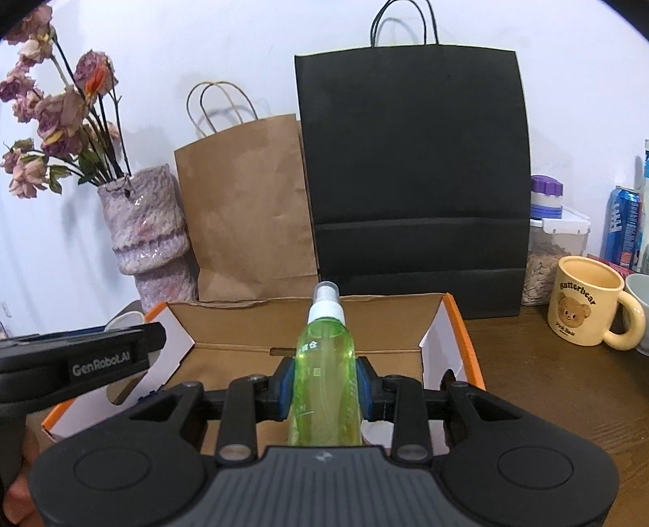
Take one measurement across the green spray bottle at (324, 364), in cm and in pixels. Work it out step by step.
Physical span ≈ 2.6 cm
Edge pixels: (295, 364), (356, 364)
Apparent span = 356 - 295 = 61 px
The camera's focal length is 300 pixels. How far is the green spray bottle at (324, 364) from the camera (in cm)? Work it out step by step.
Distance from the camera = focal length * physical span / apparent span = 300 * 2.6 / 61 = 12.8 cm
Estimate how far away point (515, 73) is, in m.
0.210
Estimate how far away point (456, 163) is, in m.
0.277
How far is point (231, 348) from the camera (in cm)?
35.5
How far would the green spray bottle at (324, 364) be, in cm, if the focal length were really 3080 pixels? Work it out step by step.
Distance from the camera = focal length * physical span / apparent span = 3080 * 2.6 / 61 = 131.3 cm
